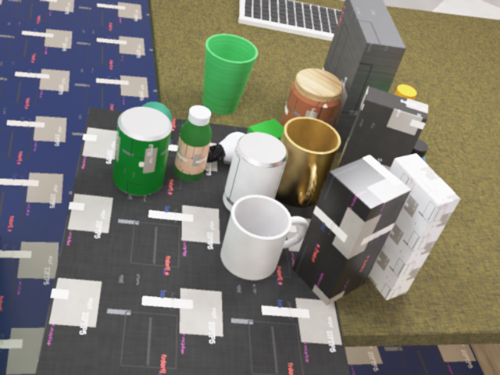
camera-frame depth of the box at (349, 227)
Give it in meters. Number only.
0.797
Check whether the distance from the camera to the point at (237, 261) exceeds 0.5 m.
Yes
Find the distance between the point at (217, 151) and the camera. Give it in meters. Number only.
1.015
